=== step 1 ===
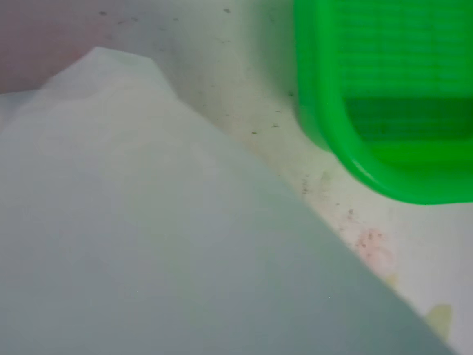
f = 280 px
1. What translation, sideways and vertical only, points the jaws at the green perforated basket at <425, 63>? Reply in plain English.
The lateral and vertical move bringing the gripper in line with the green perforated basket at <425, 63> is 21.5cm to the right and 3.6cm up.
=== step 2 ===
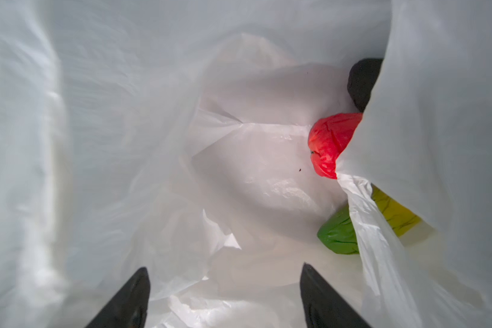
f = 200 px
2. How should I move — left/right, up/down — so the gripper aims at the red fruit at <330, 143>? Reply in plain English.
The alignment correction needed for the red fruit at <330, 143> in the gripper's frame is 11.2cm to the right and 0.8cm up.
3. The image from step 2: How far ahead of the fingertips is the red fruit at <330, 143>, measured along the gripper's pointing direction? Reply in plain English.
Measured along the approach axis, the fingertips are short of the red fruit at <330, 143> by 12.8cm.
